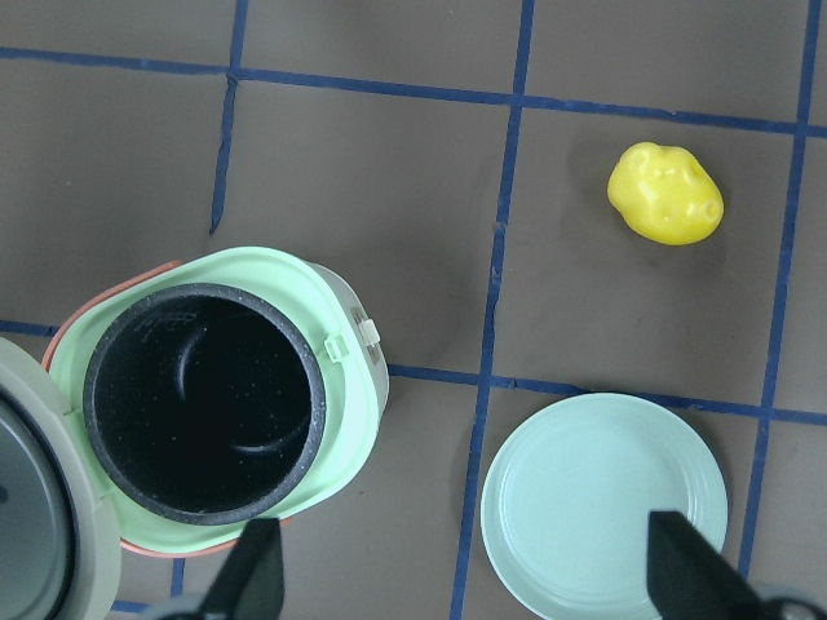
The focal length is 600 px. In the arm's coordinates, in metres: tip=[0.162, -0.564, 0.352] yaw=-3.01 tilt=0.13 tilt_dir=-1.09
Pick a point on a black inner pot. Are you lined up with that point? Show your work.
Black inner pot: pixel (202, 402)
Where the gripper would land: (451, 388)
Gap right in the image ≈ -0.190 m
Gap up in the image ≈ -0.001 m
Image right, in the arm's axes = (cos(yaw), sin(yaw)) = (cos(-3.01), sin(-3.01)) = (-0.991, -0.131)
Image up, in the arm's axes = (-sin(yaw), cos(yaw)) = (0.131, -0.991)
Move = gap right × image right + gap up × image up = -0.190 × (-0.991, -0.131) + (-0.001) × (0.131, -0.991) = (0.188, 0.026) m
Target = tip + move = (0.162, -0.564) + (0.188, 0.026) = (0.350, -0.538) m
Distance to move = √(0.188² + 0.026²) = 0.190 m
Lined up (within 0.02 m)? 0.190 ≥ 0.02, so no
